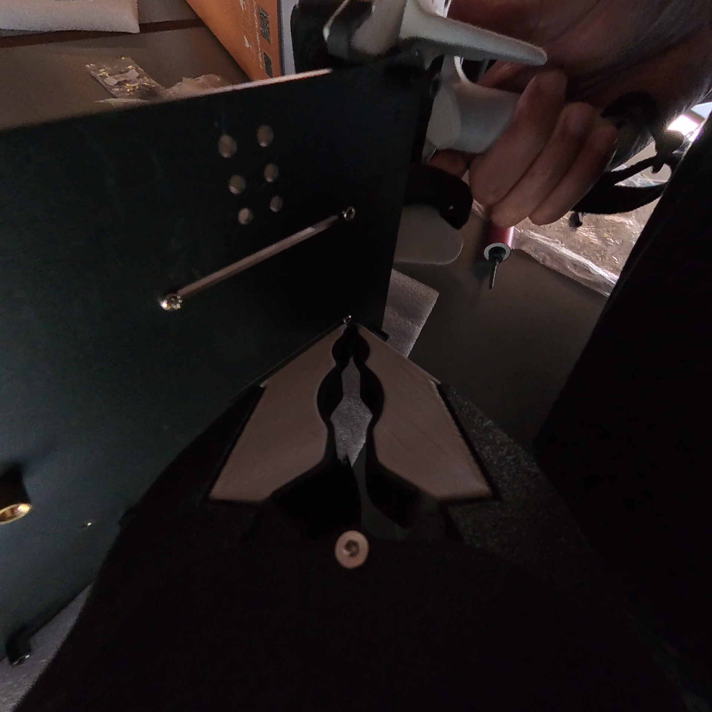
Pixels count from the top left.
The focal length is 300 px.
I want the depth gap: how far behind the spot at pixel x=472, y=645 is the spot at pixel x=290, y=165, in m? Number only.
0.047
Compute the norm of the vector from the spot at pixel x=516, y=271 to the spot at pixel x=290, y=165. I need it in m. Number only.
0.214
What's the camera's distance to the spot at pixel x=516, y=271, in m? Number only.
0.241
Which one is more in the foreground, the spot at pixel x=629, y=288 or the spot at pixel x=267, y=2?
spot at pixel x=629, y=288
